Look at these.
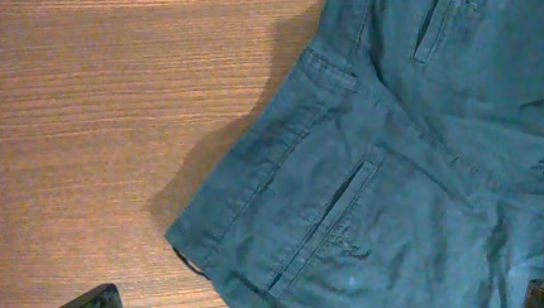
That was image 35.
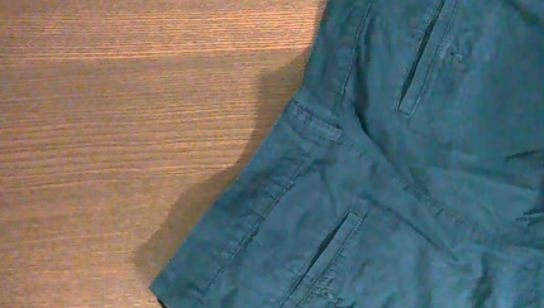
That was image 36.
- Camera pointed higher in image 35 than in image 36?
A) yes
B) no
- B)
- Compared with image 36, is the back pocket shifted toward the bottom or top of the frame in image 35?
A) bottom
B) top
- B)
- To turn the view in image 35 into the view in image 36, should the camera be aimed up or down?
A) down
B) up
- B)
